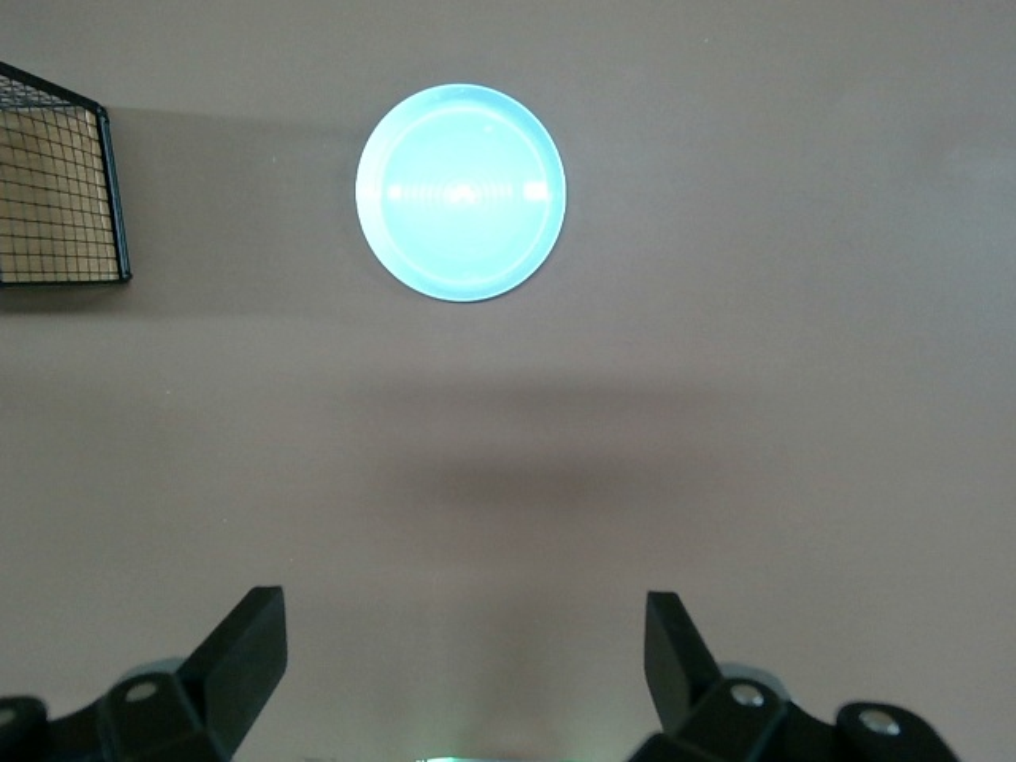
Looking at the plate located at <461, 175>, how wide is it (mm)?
Around 188 mm across.
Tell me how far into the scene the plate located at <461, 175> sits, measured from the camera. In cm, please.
55.6 cm from the camera.
